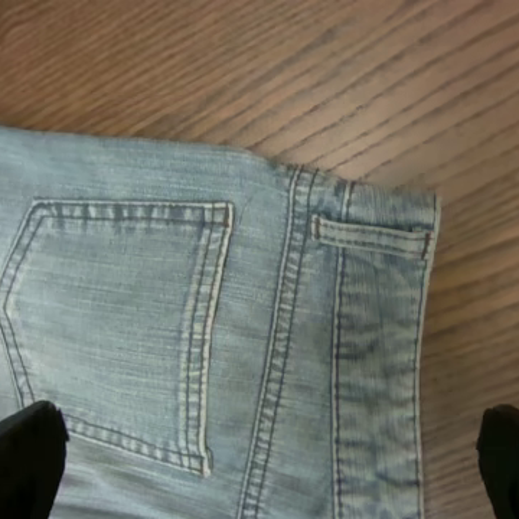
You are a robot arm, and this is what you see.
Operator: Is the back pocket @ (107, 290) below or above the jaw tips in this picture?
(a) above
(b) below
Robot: a
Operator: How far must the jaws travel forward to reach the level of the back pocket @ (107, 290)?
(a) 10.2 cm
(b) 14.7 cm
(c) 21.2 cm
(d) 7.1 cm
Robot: b
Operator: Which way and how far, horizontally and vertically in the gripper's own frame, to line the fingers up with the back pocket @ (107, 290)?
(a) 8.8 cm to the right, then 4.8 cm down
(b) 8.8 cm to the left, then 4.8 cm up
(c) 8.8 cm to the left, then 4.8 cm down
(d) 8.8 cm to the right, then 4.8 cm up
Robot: c
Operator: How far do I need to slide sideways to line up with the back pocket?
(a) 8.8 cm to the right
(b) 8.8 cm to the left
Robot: b
